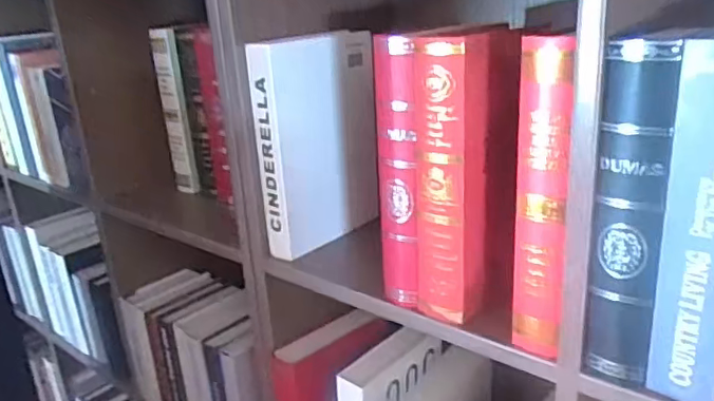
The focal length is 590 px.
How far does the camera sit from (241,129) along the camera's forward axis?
0.680 metres

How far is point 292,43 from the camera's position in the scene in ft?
2.176

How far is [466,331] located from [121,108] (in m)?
0.700

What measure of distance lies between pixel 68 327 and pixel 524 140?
1.082 m

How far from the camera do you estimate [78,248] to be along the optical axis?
1.181 m

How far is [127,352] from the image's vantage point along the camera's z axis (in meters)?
1.044

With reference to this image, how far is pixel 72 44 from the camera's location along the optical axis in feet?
2.954

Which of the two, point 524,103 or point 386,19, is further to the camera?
point 386,19

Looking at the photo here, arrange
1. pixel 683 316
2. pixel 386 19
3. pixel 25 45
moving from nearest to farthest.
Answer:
pixel 683 316
pixel 386 19
pixel 25 45

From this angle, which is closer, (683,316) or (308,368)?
(683,316)

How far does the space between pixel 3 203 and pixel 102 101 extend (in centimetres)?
45.5

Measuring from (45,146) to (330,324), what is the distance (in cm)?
62.0

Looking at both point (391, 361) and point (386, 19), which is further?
point (386, 19)

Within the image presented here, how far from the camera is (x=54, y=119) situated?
38.42 inches

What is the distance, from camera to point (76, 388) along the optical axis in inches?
52.25

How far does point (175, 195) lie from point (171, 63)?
27.3 centimetres

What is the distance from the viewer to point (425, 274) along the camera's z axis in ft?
1.892

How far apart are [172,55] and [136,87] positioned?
0.131m

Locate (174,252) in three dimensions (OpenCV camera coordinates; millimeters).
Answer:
(-336, 97, 1094)

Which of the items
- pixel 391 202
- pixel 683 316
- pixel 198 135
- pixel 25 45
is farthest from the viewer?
pixel 25 45

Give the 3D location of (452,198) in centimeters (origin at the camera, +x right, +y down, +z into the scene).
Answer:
(8.6, -0.1, 53.3)

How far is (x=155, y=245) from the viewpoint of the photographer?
1070mm

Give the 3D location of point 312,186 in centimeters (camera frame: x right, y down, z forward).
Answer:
(-5.5, -1.7, 72.6)
